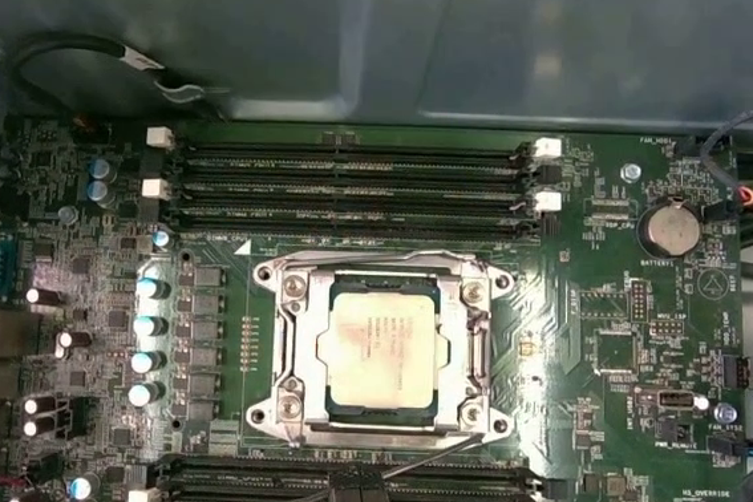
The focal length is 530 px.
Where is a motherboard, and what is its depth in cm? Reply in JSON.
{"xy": [272, 303], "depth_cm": 20.9}
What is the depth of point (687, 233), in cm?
20.4
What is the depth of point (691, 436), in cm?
20.3
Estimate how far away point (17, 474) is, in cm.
20.5
